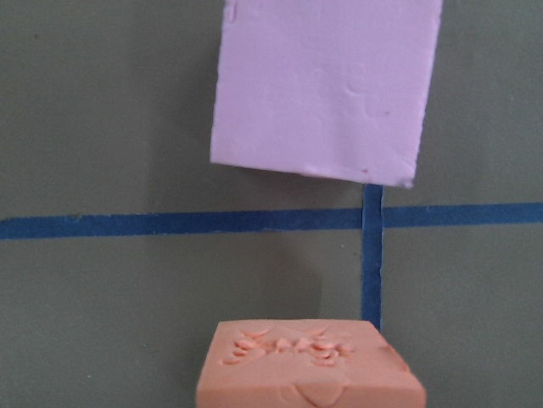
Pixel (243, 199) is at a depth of seventeen centimetres.
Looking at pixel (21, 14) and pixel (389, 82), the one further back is pixel (21, 14).
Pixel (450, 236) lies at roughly eighteen centimetres from the camera.
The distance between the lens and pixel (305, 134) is eleven centimetres.
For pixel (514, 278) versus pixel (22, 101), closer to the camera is pixel (22, 101).
